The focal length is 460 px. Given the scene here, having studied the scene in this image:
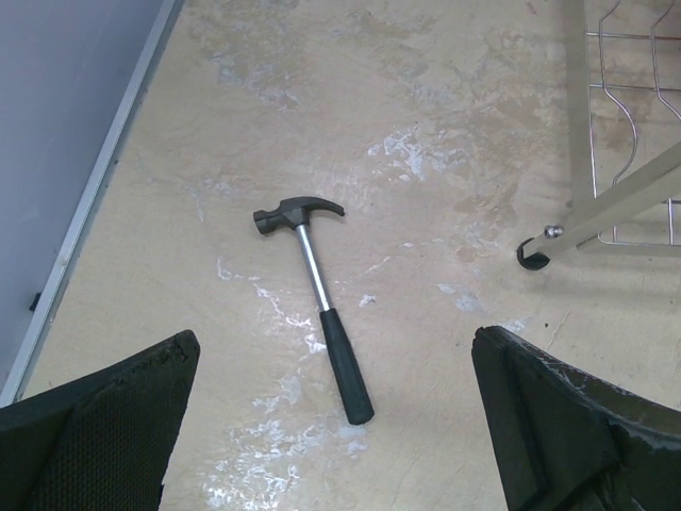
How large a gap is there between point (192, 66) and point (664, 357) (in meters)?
0.427

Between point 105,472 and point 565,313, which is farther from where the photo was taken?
point 565,313

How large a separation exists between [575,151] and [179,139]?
311 millimetres

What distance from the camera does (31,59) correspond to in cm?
31.7

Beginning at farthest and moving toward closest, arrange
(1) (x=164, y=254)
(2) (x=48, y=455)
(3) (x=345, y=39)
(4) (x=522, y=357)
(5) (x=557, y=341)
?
(3) (x=345, y=39)
(1) (x=164, y=254)
(5) (x=557, y=341)
(4) (x=522, y=357)
(2) (x=48, y=455)

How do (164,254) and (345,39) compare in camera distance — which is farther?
(345,39)

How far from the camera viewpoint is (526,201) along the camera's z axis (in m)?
0.342

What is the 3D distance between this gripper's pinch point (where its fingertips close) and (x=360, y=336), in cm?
18.5

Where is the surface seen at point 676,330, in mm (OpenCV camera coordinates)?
(246, 55, 317)

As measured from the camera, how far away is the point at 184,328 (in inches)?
13.33

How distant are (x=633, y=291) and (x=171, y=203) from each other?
1.160ft

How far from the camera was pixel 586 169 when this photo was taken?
13.34 inches

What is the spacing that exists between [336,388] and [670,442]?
10.94 inches

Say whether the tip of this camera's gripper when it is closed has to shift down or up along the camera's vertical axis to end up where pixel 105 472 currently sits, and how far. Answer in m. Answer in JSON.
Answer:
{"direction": "down", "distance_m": 0.019}

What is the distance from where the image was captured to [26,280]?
36.2 cm

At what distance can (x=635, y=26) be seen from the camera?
0.366 m

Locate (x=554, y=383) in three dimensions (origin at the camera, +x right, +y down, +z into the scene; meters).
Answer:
(0.046, 0.028, 0.095)

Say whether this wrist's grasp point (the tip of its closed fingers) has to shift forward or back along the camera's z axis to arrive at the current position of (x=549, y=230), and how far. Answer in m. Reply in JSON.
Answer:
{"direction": "forward", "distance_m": 0.119}

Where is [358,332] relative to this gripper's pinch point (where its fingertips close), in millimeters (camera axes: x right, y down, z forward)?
(12, 29, 183)

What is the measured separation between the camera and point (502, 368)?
5.05 inches

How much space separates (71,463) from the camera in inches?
3.41

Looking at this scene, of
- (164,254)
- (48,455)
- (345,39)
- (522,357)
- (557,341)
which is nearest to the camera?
(48,455)

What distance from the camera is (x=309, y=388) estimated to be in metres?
0.325

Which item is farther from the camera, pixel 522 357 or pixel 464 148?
pixel 464 148

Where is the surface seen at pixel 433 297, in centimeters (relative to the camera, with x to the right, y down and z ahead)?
(6.9, 3.1, 33.2)

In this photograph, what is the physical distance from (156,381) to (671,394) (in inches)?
13.66

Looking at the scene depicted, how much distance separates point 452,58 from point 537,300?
20.6 centimetres
